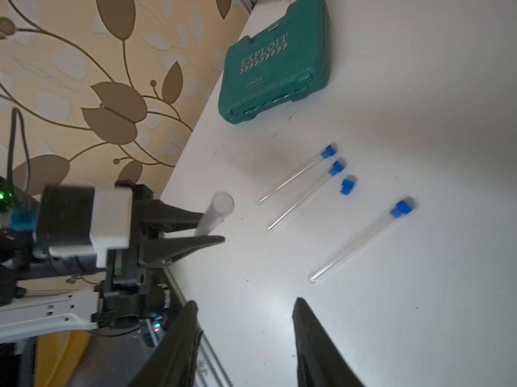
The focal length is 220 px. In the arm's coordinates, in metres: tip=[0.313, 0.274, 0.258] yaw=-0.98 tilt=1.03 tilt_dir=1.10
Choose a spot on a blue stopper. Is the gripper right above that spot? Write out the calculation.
Blue stopper: pixel (329, 152)
Going straight down, the gripper lands at: (367, 294)
Gap right in the image ~ -0.016 m
Gap up in the image ~ 0.196 m
Image right, in the arm's axes = (cos(yaw), sin(yaw)) = (cos(-0.98), sin(-0.98)) = (0.557, -0.830)
Image up, in the arm's axes = (-sin(yaw), cos(yaw)) = (0.830, 0.557)
Move = gap right * image right + gap up * image up = -0.016 * (0.557, -0.830) + 0.196 * (0.830, 0.557) = (0.154, 0.122) m
Target = tip + move = (0.313, 0.274) + (0.154, 0.122) = (0.467, 0.396) m
Distance to move = sqrt(0.154**2 + 0.122**2) = 0.196 m
Lined up (within 0.02 m)? 0.196 >= 0.02, so no
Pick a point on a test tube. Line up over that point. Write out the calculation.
Test tube: pixel (402, 208)
Going straight down, the gripper lands at: (367, 294)
Gap right in the image ~ 0.058 m
Gap up in the image ~ 0.094 m
Image right, in the arm's axes = (cos(yaw), sin(yaw)) = (cos(-0.98), sin(-0.98)) = (0.557, -0.830)
Image up, in the arm's axes = (-sin(yaw), cos(yaw)) = (0.830, 0.557)
Move = gap right * image right + gap up * image up = 0.058 * (0.557, -0.830) + 0.094 * (0.830, 0.557) = (0.110, 0.004) m
Target = tip + move = (0.313, 0.274) + (0.110, 0.004) = (0.423, 0.278) m
Distance to move = sqrt(0.110**2 + 0.004**2) = 0.110 m
Lined up before the move (within 0.02 m)? 0.110 >= 0.02, so no
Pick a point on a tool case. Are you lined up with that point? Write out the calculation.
Tool case: pixel (277, 65)
Going straight down, the gripper lands at: (367, 294)
Gap right in the image ~ -0.072 m
Gap up in the image ~ 0.372 m
Image right, in the arm's axes = (cos(yaw), sin(yaw)) = (cos(-0.98), sin(-0.98)) = (0.557, -0.830)
Image up, in the arm's axes = (-sin(yaw), cos(yaw)) = (0.830, 0.557)
Move = gap right * image right + gap up * image up = -0.072 * (0.557, -0.830) + 0.372 * (0.830, 0.557) = (0.269, 0.267) m
Target = tip + move = (0.313, 0.274) + (0.269, 0.267) = (0.582, 0.541) m
Distance to move = sqrt(0.269**2 + 0.267**2) = 0.379 m
Lined up (within 0.02 m)? 0.379 >= 0.02, so no
